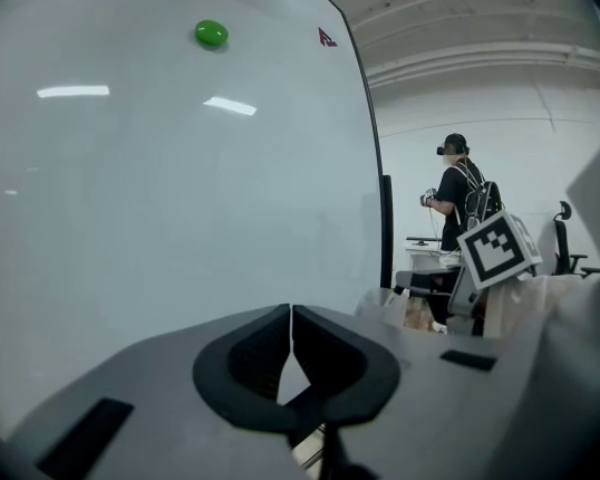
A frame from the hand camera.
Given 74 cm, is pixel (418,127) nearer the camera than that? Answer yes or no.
No.

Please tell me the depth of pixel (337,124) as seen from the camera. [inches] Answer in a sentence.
From the lens, pixel (337,124) is about 8.1 in away.

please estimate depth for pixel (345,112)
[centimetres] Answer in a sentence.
Along the camera's viewing axis, pixel (345,112) is 22.1 cm out.

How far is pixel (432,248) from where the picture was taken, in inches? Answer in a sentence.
Seen from the camera, pixel (432,248) lies at a depth of 61.2 in.

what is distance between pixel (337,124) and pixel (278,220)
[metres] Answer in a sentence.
Measured in 3D, the distance from pixel (337,124) to pixel (278,220) is 0.175 m.

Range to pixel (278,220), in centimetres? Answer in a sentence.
The z-distance from the camera to pixel (278,220) is 14.4 cm.

